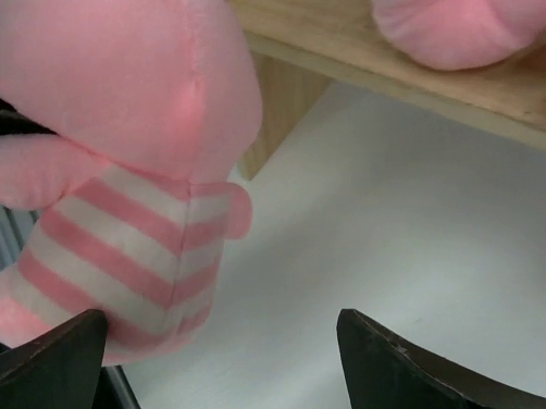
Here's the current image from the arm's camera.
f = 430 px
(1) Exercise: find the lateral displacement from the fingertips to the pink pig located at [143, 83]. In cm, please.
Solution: For the pink pig located at [143, 83]: 2.4 cm to the left.
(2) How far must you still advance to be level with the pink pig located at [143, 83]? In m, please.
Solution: About 0.050 m.
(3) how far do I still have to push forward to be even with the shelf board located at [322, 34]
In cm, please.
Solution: It's 23.6 cm.
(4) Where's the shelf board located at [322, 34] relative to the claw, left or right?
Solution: Right!
